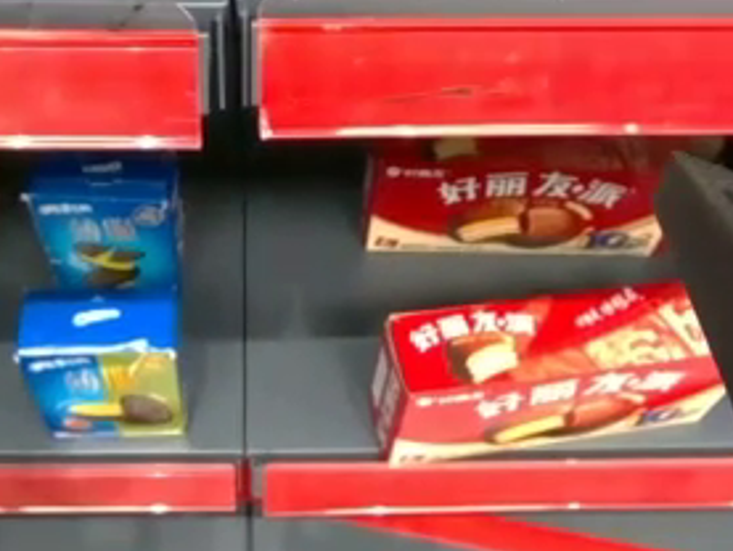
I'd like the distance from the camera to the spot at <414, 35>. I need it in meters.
0.266m.

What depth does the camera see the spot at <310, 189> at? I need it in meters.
0.684m.

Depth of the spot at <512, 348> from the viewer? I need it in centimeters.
52.0cm.

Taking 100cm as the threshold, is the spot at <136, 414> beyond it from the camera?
No.

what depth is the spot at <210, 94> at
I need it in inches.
10.9in.

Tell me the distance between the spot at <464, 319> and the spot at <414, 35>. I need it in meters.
0.282m.

